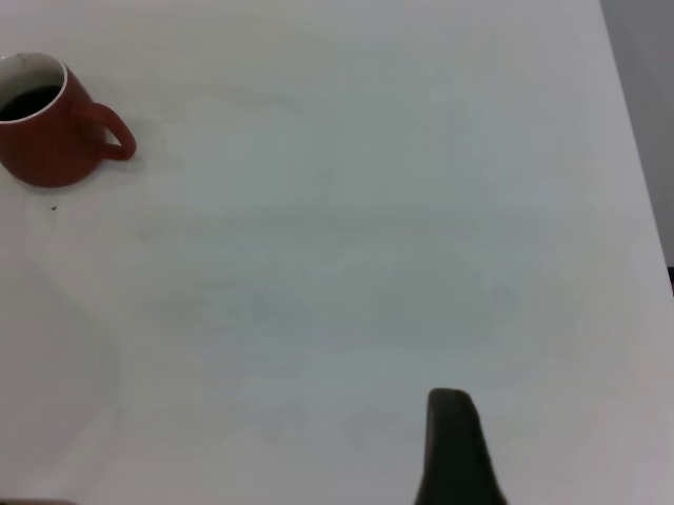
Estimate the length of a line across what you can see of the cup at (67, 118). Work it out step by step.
Real span ~ 10.4 cm
Endpoints: (67, 68), (67, 184)
Apparent span = 184 - 68 = 116 px
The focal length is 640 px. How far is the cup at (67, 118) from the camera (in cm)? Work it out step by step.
Distance from the camera = focal length * real span / apparent span = 640 * 10.4 / 116 = 57.4 cm
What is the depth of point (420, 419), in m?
0.47
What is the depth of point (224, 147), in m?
0.60
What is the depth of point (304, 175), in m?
0.59
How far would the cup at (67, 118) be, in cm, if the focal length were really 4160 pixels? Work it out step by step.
Distance from the camera = focal length * real span / apparent span = 4160 * 10.4 / 116 = 373.0 cm
